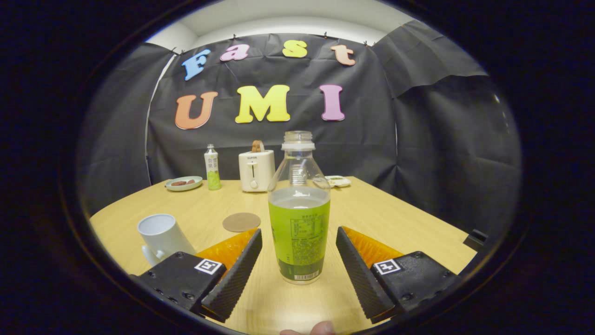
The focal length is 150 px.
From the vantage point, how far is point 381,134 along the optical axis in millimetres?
823

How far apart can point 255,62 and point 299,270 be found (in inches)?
45.99

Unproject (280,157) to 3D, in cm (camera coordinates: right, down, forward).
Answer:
(-12.0, -8.6, 83.9)

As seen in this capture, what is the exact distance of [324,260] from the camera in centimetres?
19.6

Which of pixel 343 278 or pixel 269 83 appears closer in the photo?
pixel 343 278

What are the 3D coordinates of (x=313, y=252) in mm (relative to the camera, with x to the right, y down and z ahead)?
(12, 97, 131)

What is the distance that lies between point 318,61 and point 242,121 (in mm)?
705

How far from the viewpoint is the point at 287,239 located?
0.420ft

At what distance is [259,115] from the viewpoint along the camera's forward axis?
793mm

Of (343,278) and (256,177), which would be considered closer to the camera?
(343,278)

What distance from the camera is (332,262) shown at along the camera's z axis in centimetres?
19.1

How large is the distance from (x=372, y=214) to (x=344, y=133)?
0.63 metres

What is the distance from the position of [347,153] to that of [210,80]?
109.4 centimetres

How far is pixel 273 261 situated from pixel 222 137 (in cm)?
81.5

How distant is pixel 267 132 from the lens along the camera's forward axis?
813 millimetres

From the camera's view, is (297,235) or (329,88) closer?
(297,235)

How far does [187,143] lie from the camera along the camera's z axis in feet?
2.41

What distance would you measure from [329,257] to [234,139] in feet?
2.68

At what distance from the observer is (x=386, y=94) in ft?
2.49

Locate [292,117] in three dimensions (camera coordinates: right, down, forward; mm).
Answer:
(-53, -353, 815)

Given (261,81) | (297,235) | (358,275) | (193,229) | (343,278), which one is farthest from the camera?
(261,81)

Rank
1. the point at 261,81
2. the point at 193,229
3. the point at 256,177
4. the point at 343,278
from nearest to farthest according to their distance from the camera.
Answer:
the point at 343,278, the point at 193,229, the point at 256,177, the point at 261,81

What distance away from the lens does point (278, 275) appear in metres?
0.16
